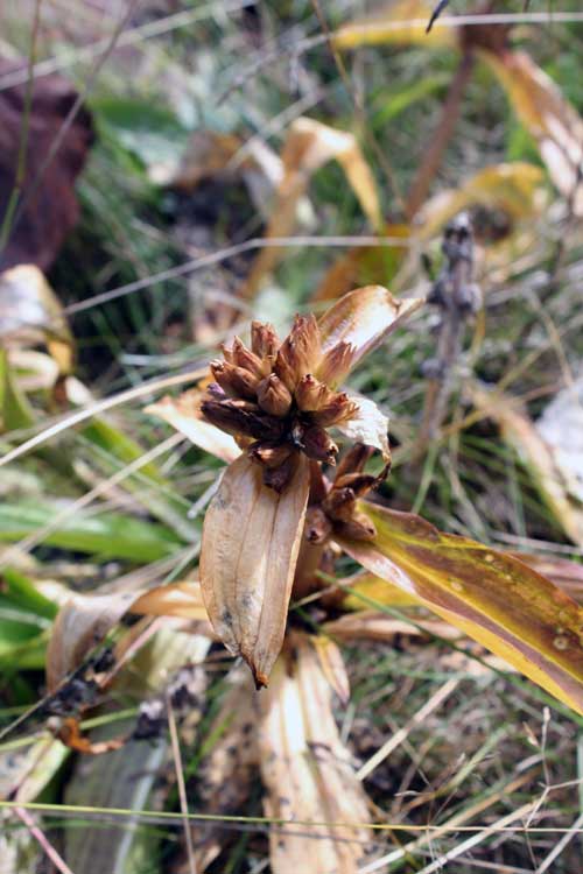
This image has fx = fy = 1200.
longest extent of the pointed bud located at [241, 418] (cm): 2
the brown seed capsule located at [299, 351] aperture needed (cm): 1
the pointed bud located at [241, 418] grip opening (cm): 1
true width of the dried flower head located at [280, 397] (cm): 5
